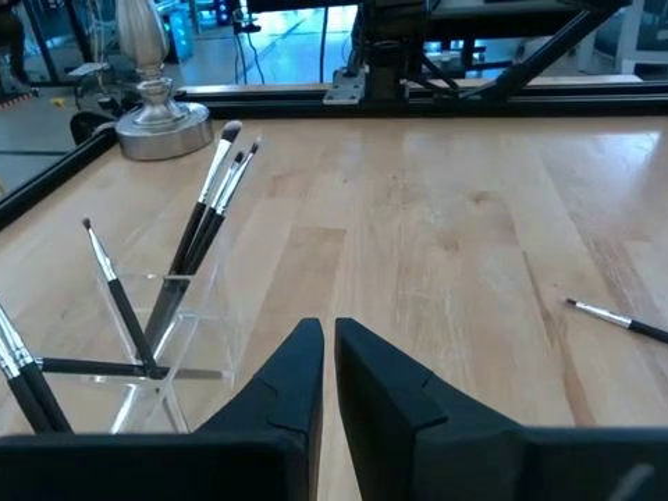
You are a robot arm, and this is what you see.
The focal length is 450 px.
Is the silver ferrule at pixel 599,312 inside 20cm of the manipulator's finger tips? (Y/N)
N
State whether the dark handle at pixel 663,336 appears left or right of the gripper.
Right
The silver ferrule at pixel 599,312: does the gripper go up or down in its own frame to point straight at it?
Down
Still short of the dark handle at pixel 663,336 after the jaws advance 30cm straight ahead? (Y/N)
N
